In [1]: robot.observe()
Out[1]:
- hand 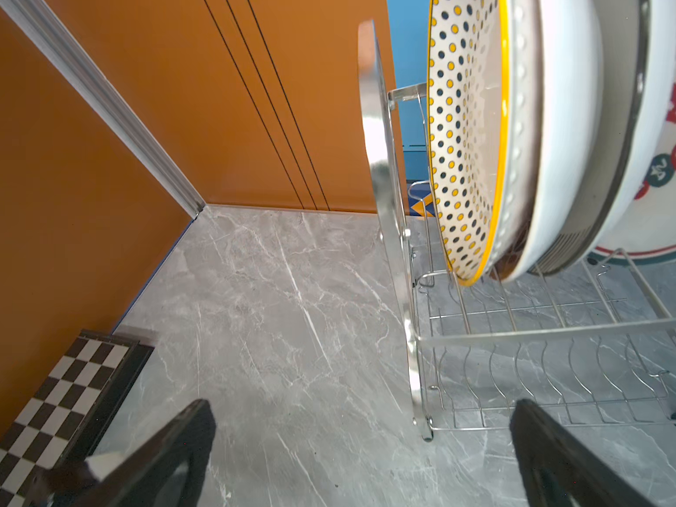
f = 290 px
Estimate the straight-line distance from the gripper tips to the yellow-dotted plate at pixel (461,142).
23.7 centimeters.

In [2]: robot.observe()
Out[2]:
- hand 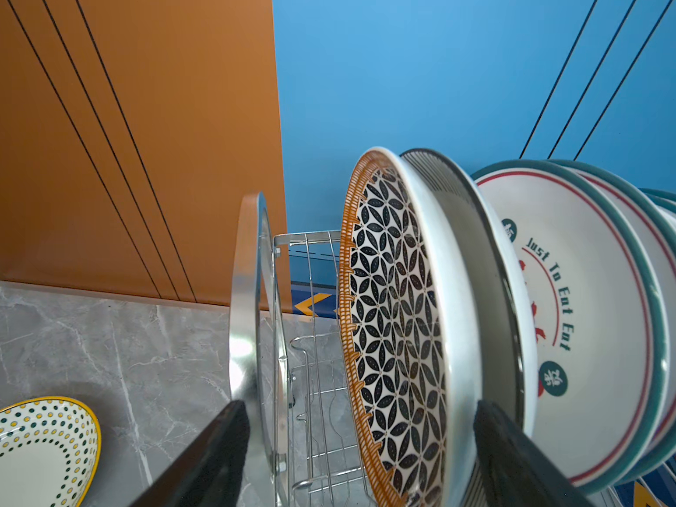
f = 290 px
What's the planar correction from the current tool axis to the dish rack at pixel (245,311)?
Left 5.7 centimeters, then up 0.3 centimeters.

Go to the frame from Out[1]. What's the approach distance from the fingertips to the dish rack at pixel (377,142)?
10.3 centimeters.

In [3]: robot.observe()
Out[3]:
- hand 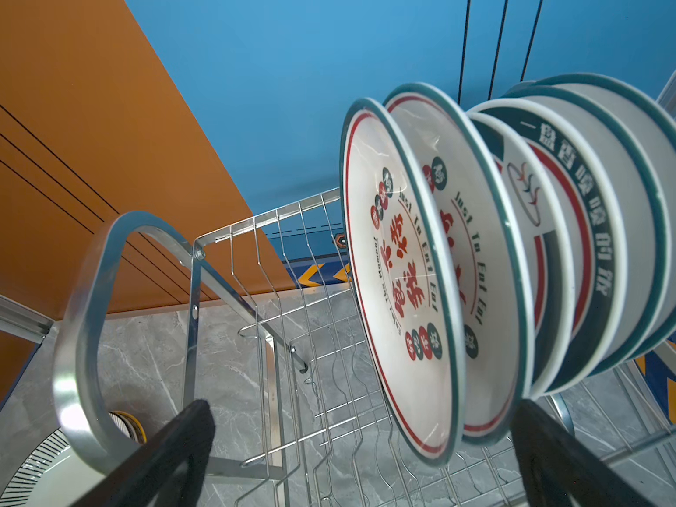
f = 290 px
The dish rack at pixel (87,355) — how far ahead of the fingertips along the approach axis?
4.2 centimeters.

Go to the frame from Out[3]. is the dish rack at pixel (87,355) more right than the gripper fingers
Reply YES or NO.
NO.

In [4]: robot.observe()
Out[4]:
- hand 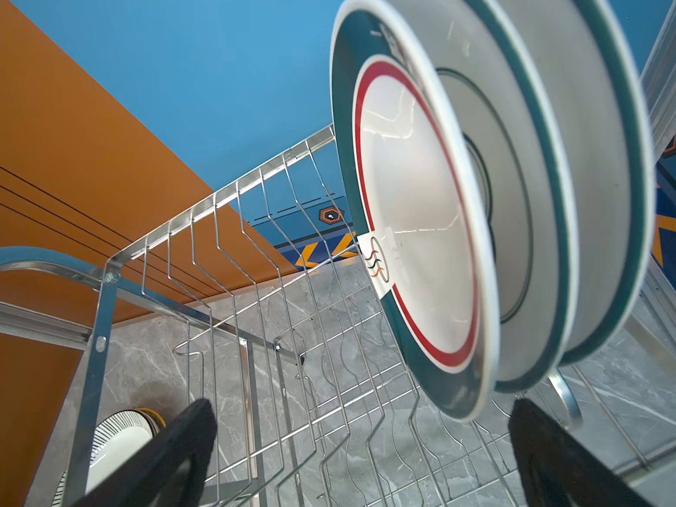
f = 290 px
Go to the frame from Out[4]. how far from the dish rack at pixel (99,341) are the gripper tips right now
23.7 centimeters.

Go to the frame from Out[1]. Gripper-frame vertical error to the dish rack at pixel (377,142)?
Up 6.5 centimeters.

